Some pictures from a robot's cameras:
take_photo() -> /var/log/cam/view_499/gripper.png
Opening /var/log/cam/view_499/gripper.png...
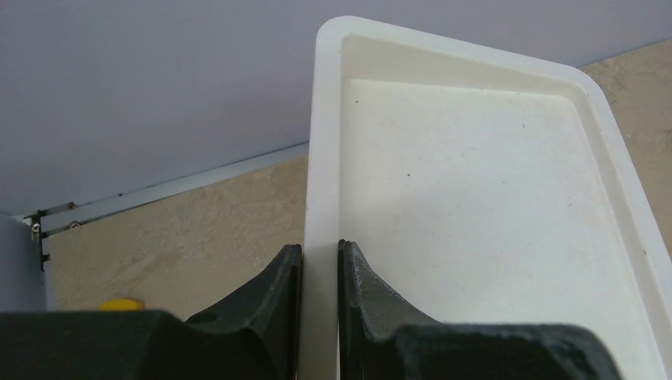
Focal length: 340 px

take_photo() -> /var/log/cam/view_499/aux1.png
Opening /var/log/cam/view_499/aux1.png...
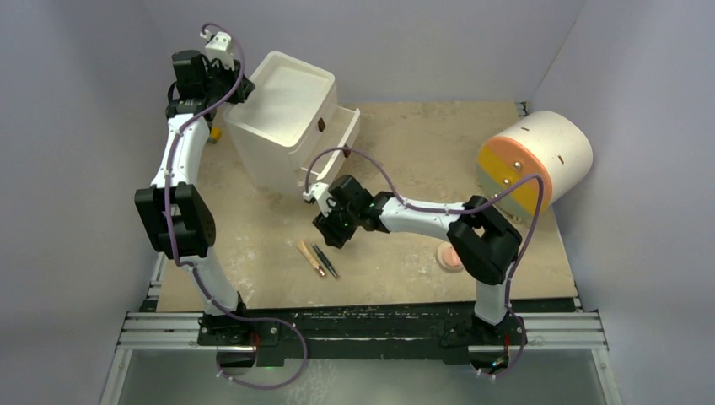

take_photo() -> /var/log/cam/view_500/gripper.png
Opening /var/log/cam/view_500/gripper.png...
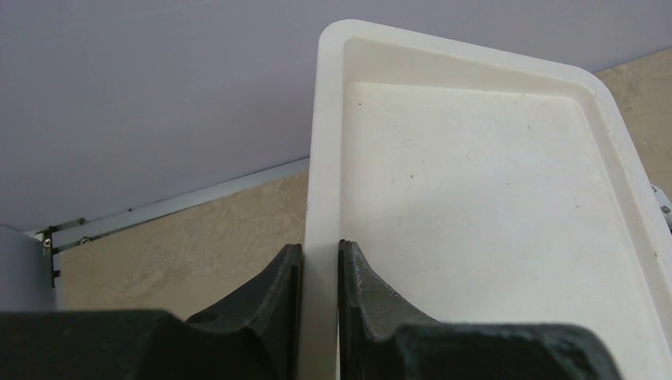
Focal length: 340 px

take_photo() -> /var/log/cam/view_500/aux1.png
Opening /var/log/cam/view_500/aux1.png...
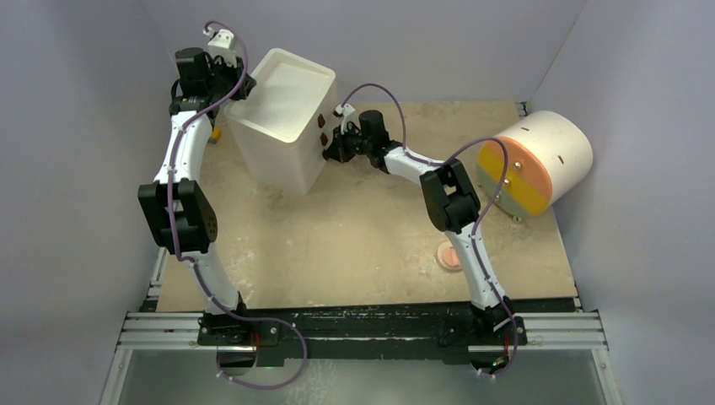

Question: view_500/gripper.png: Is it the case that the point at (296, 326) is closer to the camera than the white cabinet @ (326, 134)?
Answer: yep

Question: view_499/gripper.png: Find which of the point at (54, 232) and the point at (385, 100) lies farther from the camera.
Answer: point at (54, 232)

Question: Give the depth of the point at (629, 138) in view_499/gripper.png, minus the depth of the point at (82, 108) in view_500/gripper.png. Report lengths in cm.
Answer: 22.5

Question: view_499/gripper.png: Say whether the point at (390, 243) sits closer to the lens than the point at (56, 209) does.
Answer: yep

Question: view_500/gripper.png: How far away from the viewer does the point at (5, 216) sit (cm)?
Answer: 37.6

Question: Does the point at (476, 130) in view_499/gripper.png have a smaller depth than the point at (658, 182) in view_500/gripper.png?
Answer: yep

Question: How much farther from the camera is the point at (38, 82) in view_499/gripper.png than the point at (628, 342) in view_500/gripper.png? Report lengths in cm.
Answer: 10.5

